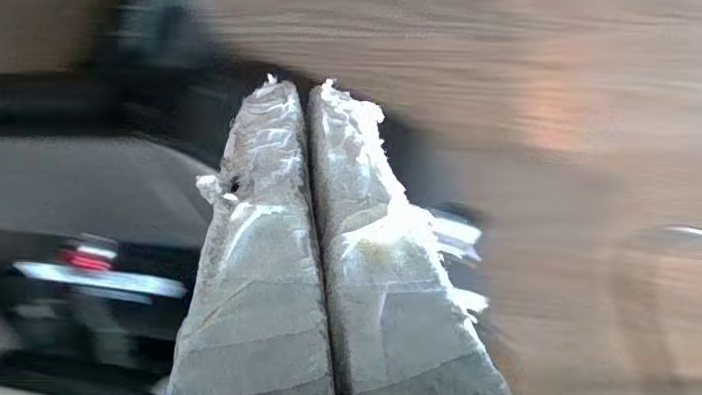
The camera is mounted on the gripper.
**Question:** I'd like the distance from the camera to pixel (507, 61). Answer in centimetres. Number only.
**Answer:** 56.2

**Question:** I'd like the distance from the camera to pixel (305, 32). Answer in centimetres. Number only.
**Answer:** 58.1

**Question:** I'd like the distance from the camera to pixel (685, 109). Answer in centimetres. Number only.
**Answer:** 56.3

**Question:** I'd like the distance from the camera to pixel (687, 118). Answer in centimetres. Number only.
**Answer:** 57.0

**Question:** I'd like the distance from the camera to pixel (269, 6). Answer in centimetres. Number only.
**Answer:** 56.9

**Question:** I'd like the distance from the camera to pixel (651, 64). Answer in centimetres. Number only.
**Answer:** 53.8

